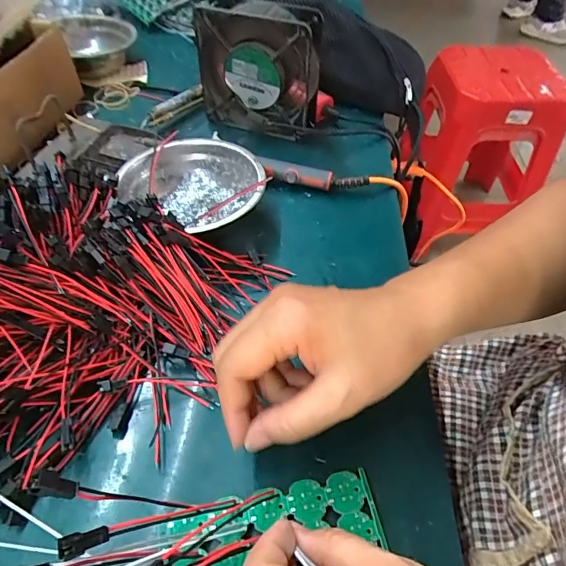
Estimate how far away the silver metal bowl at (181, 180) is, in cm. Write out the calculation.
Edge pixels: (116, 186), (265, 186)
True span ≈ 13.2 cm
Span in the image = 265 − 116 = 149 px
Focal length ≈ 450 px
Distance from the camera = focal length × true span ÷ span in the image = 450 × 13.2 ÷ 149 = 39.9 cm
